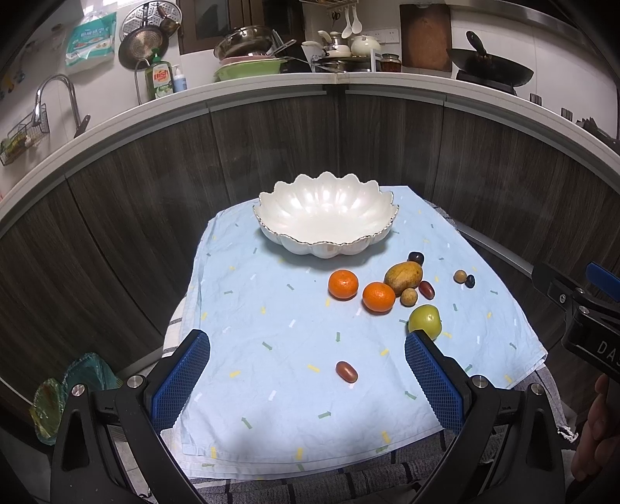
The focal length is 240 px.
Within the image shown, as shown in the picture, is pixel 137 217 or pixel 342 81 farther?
pixel 342 81

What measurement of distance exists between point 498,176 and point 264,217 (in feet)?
1.853

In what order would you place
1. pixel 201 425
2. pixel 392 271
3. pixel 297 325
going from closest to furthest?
pixel 201 425 < pixel 297 325 < pixel 392 271

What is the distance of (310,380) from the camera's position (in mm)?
261

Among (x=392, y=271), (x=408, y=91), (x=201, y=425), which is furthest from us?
(x=408, y=91)

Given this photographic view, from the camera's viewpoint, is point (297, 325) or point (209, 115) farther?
point (209, 115)

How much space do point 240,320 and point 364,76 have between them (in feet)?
2.337

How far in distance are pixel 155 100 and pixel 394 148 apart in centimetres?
65.4

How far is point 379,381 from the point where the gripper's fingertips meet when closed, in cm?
18.2

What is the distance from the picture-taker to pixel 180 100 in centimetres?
39.4

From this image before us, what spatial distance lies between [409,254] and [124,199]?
0.643 meters

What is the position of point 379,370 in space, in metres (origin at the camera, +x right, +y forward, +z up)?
(0.089, 0.261, -0.131)

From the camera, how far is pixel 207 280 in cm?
39.8

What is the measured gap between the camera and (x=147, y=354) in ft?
2.258

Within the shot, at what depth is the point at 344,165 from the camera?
82.8cm

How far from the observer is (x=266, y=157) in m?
0.647

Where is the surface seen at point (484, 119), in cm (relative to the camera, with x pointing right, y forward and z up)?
(41.6, 36.0, 33.4)

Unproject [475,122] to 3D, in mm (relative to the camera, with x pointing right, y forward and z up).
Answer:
(403, 385, 335)

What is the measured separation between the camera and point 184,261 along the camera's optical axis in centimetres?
64.3

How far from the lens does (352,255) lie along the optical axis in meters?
0.430

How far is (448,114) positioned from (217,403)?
0.737m

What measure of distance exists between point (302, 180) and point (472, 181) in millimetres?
445

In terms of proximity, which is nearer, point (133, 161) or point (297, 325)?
point (297, 325)

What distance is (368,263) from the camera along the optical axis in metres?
0.410

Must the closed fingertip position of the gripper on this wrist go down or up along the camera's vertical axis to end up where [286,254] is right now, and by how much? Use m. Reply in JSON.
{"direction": "up", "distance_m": 0.051}

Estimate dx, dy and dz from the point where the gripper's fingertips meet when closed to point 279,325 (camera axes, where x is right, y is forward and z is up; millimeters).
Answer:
(-38, 195, -53)

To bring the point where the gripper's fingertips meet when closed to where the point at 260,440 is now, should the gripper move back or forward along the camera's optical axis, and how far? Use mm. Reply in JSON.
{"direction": "forward", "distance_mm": 74}
